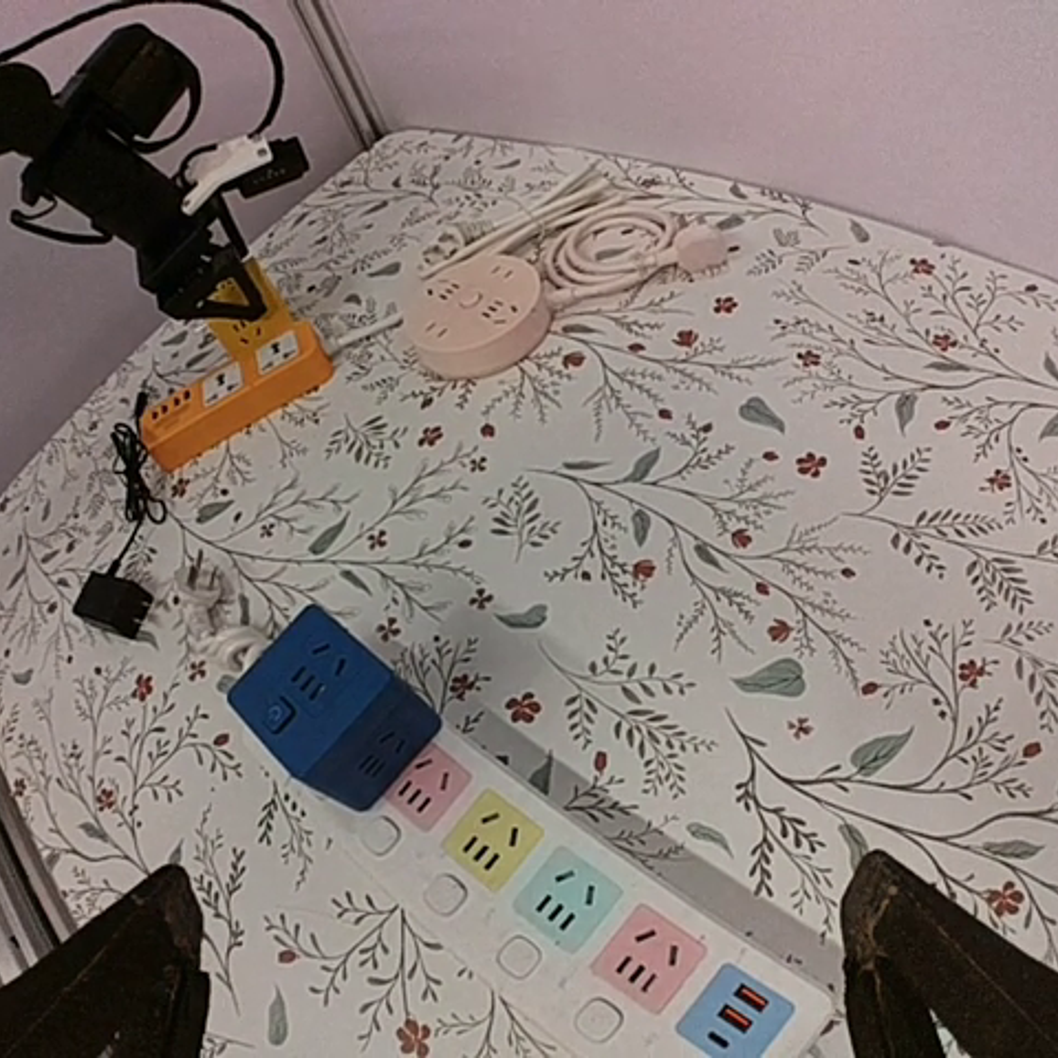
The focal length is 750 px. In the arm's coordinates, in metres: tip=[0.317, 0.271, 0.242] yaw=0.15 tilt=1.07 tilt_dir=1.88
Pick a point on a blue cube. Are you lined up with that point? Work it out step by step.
Blue cube: pixel (320, 699)
Where the gripper would land if it went straight down: (672, 955)
Error right in the picture ≈ -0.123 m
Error up in the picture ≈ 0.103 m
Picture right, in the arm's axes = (cos(yaw), sin(yaw)) = (cos(0.15), sin(0.15)) = (0.989, 0.149)
Picture up, in the arm's axes = (-sin(yaw), cos(yaw)) = (-0.149, 0.989)
Move = error right × picture right + error up × picture up = -0.123 × (0.989, 0.149) + 0.103 × (-0.149, 0.989) = (-0.137, 0.084) m
Target = tip + move = (0.317, 0.271) + (-0.137, 0.084) = (0.180, 0.355) m
Distance to move = √((-0.137)² + 0.084²) = 0.161 m
Lined up (within 0.02 m)? 0.161 ≥ 0.02, so no
